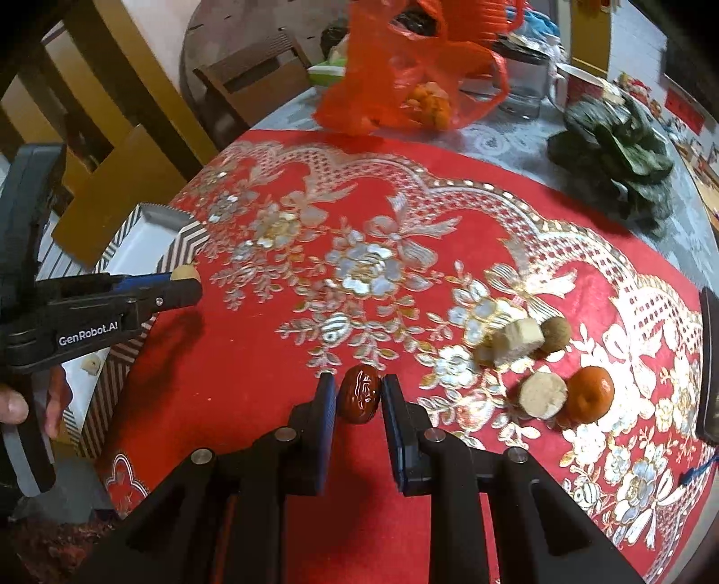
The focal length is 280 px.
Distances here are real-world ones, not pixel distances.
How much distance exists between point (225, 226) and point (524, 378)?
317mm

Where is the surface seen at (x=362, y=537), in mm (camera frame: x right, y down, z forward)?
(5, 141, 127)

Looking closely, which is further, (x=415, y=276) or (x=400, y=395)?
(x=415, y=276)

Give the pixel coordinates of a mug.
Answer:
(579, 86)

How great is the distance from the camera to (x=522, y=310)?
0.540 ft

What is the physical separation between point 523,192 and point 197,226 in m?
0.333

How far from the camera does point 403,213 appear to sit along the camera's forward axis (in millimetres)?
224

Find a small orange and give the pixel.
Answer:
[589, 394]

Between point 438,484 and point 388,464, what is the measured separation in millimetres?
97

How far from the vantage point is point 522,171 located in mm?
225

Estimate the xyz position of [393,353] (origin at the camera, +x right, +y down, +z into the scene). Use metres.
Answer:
(0.025, 0.028, 0.175)

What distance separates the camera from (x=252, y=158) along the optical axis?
33.9cm

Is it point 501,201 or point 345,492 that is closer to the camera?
point 345,492

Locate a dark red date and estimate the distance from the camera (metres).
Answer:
[359, 399], 0.114 metres

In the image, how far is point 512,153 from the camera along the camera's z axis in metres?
0.241

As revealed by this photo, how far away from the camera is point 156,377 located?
21.5cm

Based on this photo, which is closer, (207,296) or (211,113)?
(207,296)

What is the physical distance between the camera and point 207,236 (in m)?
0.274

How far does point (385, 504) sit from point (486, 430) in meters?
0.076

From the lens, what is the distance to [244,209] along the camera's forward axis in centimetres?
28.3
